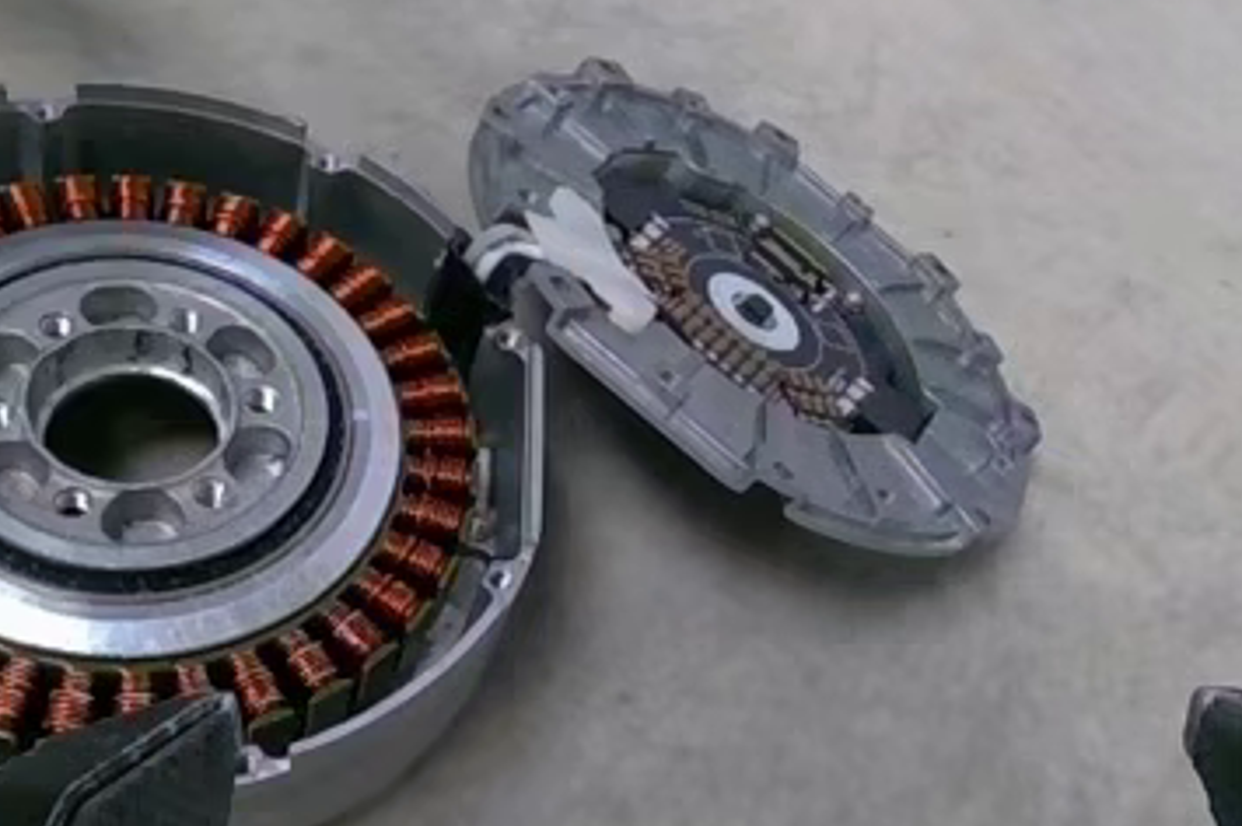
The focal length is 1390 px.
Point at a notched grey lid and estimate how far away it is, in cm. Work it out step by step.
Pixel: (806, 351)
Endpoints: (498, 99), (1012, 520)
Span in the image = sqrt((1012 - 498)^2 + (520 - 99)^2) = 664 px
Real span ≈ 8.9 cm
Depth = focal length * real span / span in the image = 1390 * 8.9 / 664 = 18.6 cm
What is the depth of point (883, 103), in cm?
23.8
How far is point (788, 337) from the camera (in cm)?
17.6
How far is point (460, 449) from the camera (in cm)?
15.6
